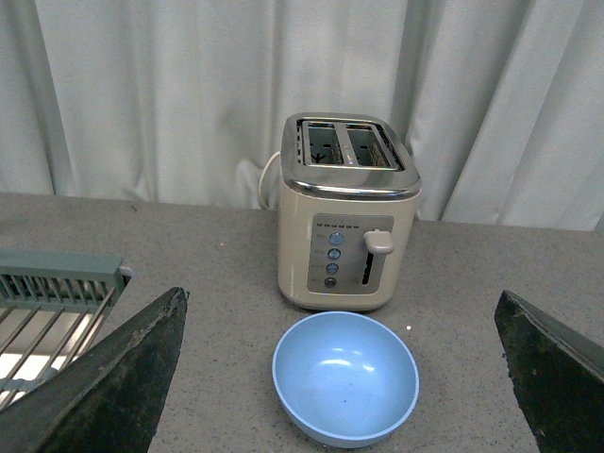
1. Point to the blue bowl, then give the depth in cm. Don't guess: give "missing" if it isn't shown.
(346, 378), 39.9 cm
2. I want to know how far the grey-green rack is from the camera. Don't guess: give "missing" if it isn't shown.
50.7 cm
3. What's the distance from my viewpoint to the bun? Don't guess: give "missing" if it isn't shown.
missing
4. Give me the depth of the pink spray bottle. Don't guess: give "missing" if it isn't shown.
missing
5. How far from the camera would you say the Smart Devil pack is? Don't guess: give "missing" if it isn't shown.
missing
